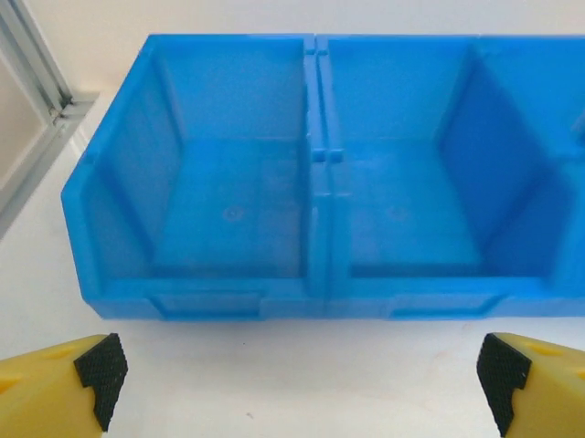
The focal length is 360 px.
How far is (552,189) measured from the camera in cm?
22.0

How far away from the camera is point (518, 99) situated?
26.2cm

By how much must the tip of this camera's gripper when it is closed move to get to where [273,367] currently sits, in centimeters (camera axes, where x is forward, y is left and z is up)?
(15.5, 1.5, -6.8)

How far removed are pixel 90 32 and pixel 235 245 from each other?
34.9 centimetres

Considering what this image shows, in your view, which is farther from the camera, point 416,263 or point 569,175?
point 416,263

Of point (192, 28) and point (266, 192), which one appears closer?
point (266, 192)

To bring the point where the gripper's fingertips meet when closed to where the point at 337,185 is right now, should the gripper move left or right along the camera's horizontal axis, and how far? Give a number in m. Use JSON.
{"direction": "right", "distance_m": 0.024}

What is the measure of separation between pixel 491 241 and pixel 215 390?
0.235m

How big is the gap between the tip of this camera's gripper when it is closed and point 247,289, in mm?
135

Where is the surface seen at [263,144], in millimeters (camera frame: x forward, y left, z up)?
(391, 32, 80)

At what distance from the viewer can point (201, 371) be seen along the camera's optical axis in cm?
24.6

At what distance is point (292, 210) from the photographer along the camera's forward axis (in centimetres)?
33.3

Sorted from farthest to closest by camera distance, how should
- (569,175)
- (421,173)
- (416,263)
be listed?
(421,173) → (416,263) → (569,175)

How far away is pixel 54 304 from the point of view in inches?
10.89

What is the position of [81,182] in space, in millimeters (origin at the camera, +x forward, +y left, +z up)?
(206, 122, 21)

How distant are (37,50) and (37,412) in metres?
0.527

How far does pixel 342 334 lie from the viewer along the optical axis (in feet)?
0.864

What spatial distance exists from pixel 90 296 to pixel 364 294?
17.0cm

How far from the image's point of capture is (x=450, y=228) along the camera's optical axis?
321 millimetres

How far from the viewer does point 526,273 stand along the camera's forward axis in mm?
242

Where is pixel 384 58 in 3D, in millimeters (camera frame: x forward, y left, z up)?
(333, -85, 149)

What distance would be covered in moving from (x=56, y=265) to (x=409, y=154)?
0.352 m

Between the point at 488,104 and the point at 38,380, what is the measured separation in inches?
13.05

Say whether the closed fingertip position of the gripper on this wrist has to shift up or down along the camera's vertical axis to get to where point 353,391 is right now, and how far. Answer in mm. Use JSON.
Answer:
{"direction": "down", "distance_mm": 81}

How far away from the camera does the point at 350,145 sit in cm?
39.3

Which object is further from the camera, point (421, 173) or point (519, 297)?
point (421, 173)

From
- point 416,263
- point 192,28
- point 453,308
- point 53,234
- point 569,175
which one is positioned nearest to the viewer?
point 569,175
